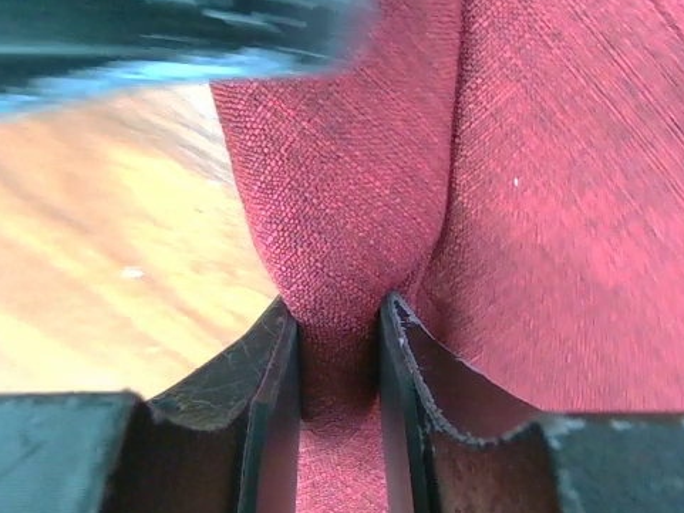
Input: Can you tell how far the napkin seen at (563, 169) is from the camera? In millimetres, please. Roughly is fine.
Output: Roughly 120 mm from the viewpoint.
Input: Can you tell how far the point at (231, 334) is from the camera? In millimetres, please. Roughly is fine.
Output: Roughly 176 mm from the viewpoint.
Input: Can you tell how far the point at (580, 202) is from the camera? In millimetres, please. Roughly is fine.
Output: Roughly 122 mm from the viewpoint.
